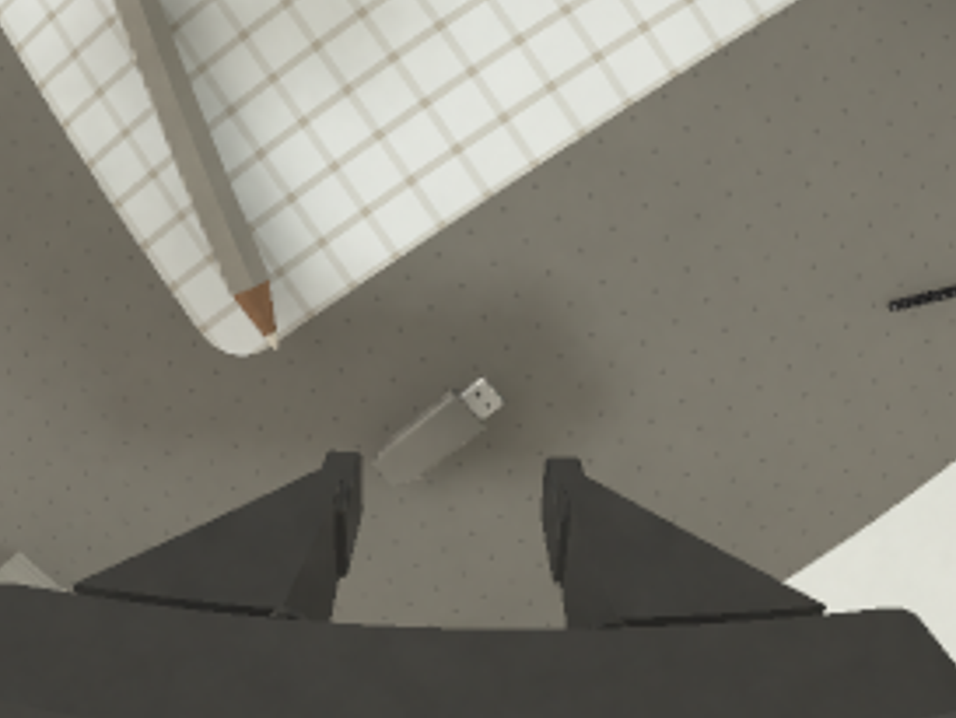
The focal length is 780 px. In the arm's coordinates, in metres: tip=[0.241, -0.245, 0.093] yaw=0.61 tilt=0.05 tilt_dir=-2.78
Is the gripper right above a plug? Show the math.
Plug: at (439, 432)
Spot straight below the gripper: (460, 424)
Offset right in the picture ~ -0.004 m
Offset up in the picture ~ -0.002 m
Picture right, in the arm's axes = (cos(yaw), sin(yaw)) = (cos(0.61), sin(0.61)) = (0.820, 0.573)
Picture up, in the arm's axes = (-sin(yaw), cos(yaw)) = (-0.573, 0.820)
Move = offset right * picture right + offset up * picture up = -0.004 * (0.820, 0.573) + (-0.002) * (-0.573, 0.820) = (-0.002, -0.004) m
Target = tip + move = (0.241, -0.245) + (-0.002, -0.004) = (0.239, -0.249) m
Length of the move = sqrt((-0.002)**2 + (-0.004)**2) = 0.004 m
Lined up (within 0.02 m)? 0.004 < 0.02, so yes
